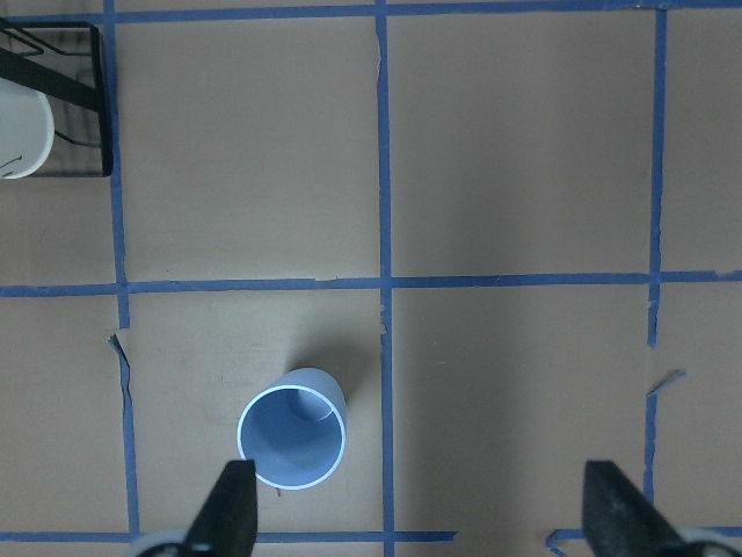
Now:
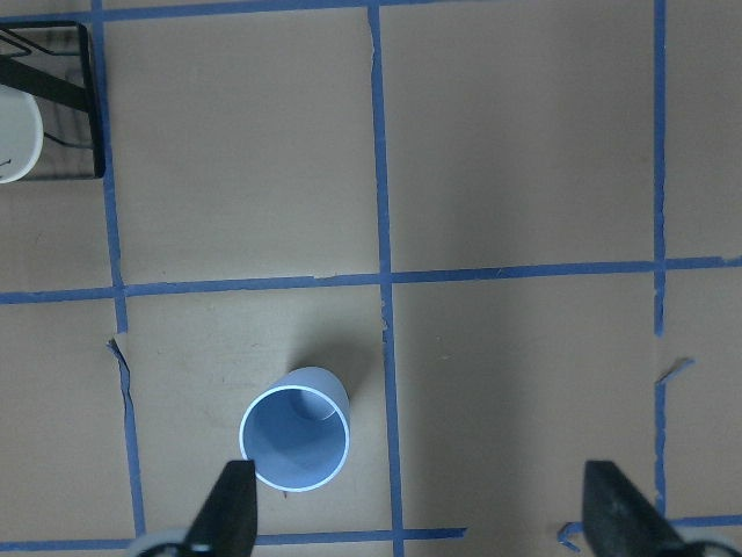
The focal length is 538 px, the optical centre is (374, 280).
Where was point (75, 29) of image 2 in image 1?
[88, 30]
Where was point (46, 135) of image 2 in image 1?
[57, 133]
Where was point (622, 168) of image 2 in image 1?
[619, 182]
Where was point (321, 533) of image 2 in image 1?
[314, 532]
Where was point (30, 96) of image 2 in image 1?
[42, 95]
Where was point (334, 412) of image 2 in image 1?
[331, 413]
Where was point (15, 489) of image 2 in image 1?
[13, 480]
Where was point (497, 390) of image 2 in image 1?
[492, 396]
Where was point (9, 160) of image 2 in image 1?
[20, 157]
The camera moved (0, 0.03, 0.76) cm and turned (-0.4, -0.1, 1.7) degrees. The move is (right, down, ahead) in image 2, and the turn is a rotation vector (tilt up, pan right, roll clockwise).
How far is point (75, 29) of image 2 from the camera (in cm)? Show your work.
Same point in image 1: (88, 30)
Lens distortion: small
Without the rotation = (88, 30) rotated by (0.4, 0.1, -1.7) degrees = (81, 34)
Parallax in x = 81 - 75 = 6 px, too small to triangulate
Depth: about 45.0 cm
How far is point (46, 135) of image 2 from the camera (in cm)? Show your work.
Same point in image 1: (57, 133)
Lens distortion: small
Without the rotation = (57, 133) rotated by (0.4, 0.1, -1.7) degrees = (53, 139)
Parallax in x = 53 - 46 = 7 px, too small to triangulate
Depth: about 45.2 cm
